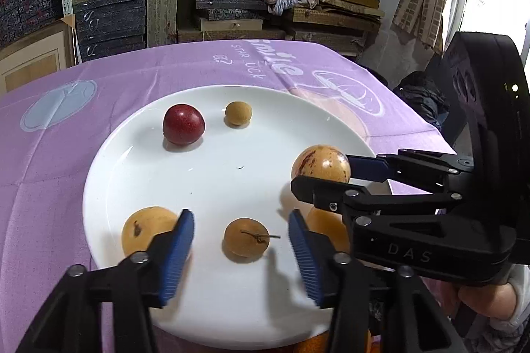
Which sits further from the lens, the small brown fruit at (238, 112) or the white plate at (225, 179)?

The small brown fruit

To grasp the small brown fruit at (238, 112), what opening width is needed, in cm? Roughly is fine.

3 centimeters

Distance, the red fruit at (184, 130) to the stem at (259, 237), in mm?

120 millimeters

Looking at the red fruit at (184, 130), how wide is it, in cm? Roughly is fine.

4 centimeters

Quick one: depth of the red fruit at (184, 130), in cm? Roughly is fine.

20 centimeters

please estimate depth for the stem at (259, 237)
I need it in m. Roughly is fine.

0.13 meters

